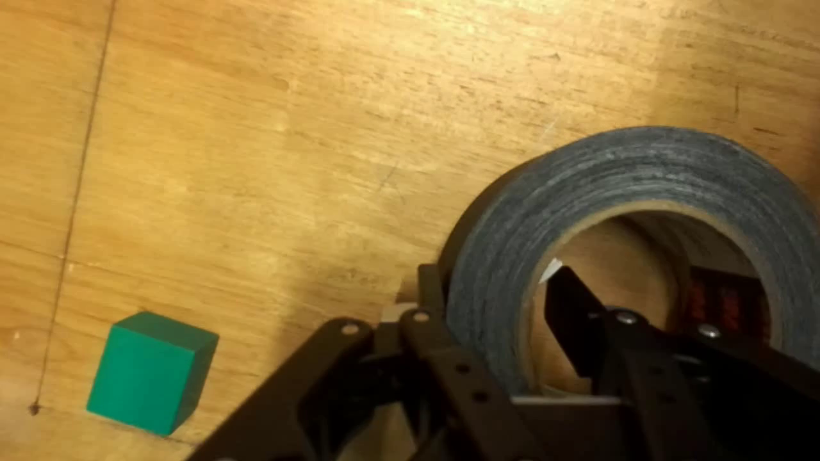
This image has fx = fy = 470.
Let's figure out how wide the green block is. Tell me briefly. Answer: Roughly 3.6 cm.
